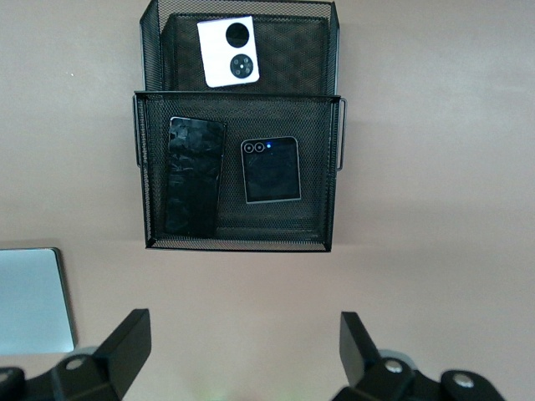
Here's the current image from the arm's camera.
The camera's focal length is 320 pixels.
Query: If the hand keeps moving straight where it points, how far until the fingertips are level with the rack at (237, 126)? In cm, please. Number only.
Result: 26.7
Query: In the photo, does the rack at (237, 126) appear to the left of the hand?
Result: Yes.
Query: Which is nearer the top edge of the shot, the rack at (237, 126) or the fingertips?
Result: The rack at (237, 126).
